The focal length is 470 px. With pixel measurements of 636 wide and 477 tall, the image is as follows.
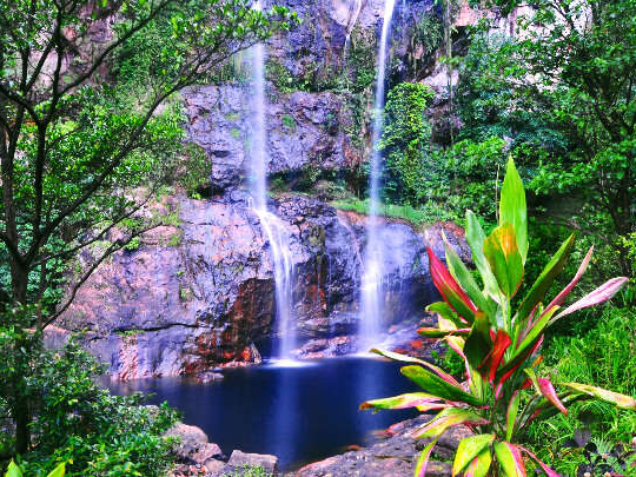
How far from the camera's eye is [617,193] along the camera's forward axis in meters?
5.02

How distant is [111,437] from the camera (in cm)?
243

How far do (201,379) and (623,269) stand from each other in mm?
7503

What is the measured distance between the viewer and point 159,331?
1019 cm

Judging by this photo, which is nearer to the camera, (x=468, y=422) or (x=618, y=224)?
(x=468, y=422)

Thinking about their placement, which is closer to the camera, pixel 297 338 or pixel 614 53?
pixel 614 53

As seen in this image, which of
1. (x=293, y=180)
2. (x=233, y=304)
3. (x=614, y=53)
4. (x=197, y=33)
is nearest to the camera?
(x=197, y=33)

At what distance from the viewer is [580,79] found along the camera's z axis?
535 cm

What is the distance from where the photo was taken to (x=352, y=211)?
1537cm

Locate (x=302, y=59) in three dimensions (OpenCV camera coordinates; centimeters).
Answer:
(-59, -642, 1678)

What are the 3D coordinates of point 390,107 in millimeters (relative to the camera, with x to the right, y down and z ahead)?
(2566, -4685, 16991)

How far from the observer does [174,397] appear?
828cm

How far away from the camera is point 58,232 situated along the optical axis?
9636 mm

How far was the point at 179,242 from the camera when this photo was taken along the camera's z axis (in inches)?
449

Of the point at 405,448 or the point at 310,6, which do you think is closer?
the point at 405,448

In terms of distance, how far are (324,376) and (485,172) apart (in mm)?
5291

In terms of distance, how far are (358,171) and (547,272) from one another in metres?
14.7

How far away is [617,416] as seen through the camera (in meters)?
3.28

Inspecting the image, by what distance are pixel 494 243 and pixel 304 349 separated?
10213mm

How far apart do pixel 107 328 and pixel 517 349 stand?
968 cm

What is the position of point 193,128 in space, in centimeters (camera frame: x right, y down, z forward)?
(-385, -338, 1423)

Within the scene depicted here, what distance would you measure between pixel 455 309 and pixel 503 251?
0.40 meters

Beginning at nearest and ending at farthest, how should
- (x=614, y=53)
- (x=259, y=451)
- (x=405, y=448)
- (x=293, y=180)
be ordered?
(x=405, y=448) → (x=614, y=53) → (x=259, y=451) → (x=293, y=180)
